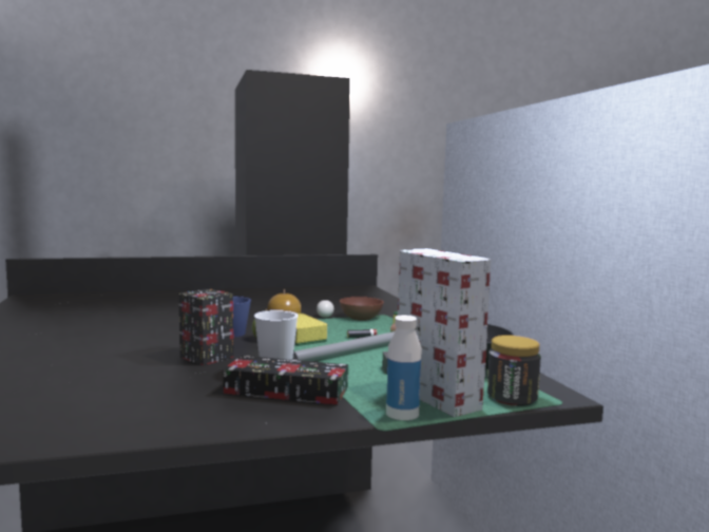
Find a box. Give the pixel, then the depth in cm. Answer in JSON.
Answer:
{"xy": [206, 326], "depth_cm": 105.3}

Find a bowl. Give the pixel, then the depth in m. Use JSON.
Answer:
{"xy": [361, 310], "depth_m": 1.412}

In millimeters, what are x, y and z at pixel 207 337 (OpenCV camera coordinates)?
(-272, 132, 1057)

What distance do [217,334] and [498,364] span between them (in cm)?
51.1

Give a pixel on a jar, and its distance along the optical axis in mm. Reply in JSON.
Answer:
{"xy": [514, 371], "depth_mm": 887}

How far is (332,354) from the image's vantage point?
111.5 cm

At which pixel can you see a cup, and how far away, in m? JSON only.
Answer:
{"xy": [275, 334], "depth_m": 0.979}

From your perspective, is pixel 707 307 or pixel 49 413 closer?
pixel 49 413

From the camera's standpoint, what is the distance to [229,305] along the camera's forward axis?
3.579 ft

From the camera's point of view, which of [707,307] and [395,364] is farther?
[707,307]

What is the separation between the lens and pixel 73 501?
5.894ft

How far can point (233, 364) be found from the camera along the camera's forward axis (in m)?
0.94

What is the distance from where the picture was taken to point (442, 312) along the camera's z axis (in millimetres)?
857

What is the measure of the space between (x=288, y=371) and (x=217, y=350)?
0.750 ft

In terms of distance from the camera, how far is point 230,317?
1096 millimetres

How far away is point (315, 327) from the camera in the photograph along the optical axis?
1.22 m

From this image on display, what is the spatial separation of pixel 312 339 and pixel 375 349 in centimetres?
13.5

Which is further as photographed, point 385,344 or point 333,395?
point 385,344

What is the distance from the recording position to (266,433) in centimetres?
77.7

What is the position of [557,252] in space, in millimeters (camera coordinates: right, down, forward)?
(499, -32, 1429)

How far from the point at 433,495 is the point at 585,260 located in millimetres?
1136
